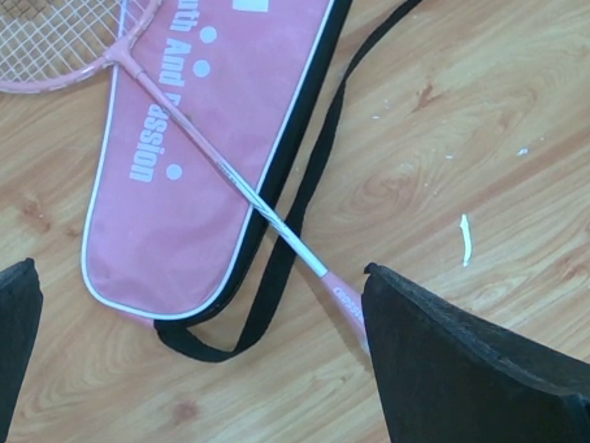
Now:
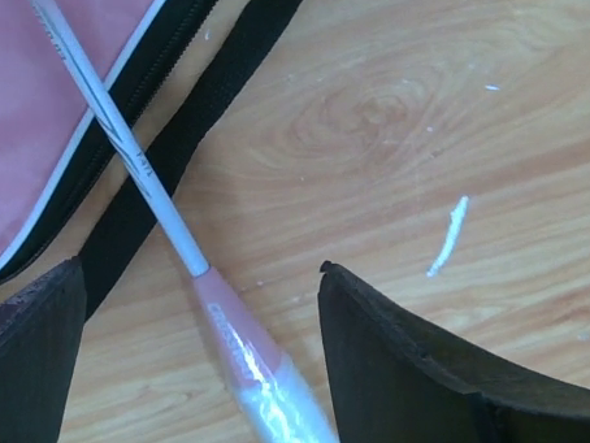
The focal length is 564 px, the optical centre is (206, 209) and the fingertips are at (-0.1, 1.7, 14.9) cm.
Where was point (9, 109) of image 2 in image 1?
[213, 215]
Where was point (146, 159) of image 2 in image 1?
[282, 222]
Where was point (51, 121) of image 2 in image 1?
[233, 217]
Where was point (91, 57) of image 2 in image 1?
[248, 180]
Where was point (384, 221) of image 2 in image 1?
[422, 238]
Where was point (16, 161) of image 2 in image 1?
[219, 239]
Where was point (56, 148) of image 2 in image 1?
[237, 228]
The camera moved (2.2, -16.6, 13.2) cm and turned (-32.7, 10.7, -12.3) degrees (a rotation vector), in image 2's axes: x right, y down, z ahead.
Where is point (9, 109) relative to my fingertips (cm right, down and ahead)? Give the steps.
Same point in image 1: (213, 215)
Lens distortion: small
Corrected for the turn = (213, 215) rotated by (32.7, -10.7, 12.3) degrees = (134, -157)
Shift in y = -157 - 109 = -266 px
Pixels from centre = -157 - 209 = -366 px
Depth = (focal length × move down - pixels from centre × move ahead) / shift = (564 × (-16.6) - (-366) × 13.2) / (-266) = (-9362.4 - (-4831.2)) / (-266) = -4531.2 / (-266) = 17.0 cm
Right of the camera = (x - centre x) × depth / focal length = (9 - 206) × 17.0 / 564 = -5.9 cm
Down from the camera = (y - centre y) × depth / focal length = (109 - 209) × 17.0 / 564 = -3.0 cm
From the fingertips = (right, down, depth) - fingertips = (-5.9, -3.0, 17.0) - (-0.1, 1.7, 14.9) = (-5.8, -4.7, 2.1) cm
Between the fingers? no
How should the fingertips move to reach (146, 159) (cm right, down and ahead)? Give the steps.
Same point in image 1: (282, 222)
Lens distortion: small
Corrected for the turn = (282, 222) rotated by (32.7, -10.7, 12.3) degrees = (212, -124)
Shift in y = -124 - 159 = -283 px
Pixels from centre = -124 - 209 = -333 px
Depth = (focal length × move down - pixels from centre × move ahead) / shift = (564 × (-16.6) - (-333) × 13.2) / (-283) = (-9362.4 - (-4395.6)) / (-283) = -4966.8 / (-283) = 17.6 cm
Right of the camera = (x - centre x) × depth / focal length = (146 - 206) × 17.6 / 564 = -1.9 cm
Down from the camera = (y - centre y) × depth / focal length = (159 - 209) × 17.6 / 564 = -1.6 cm
From the fingertips = (right, down, depth) - fingertips = (-1.9, -1.6, 17.6) - (-0.1, 1.7, 14.9) = (-1.8, -3.3, 2.7) cm
Between the fingers? no
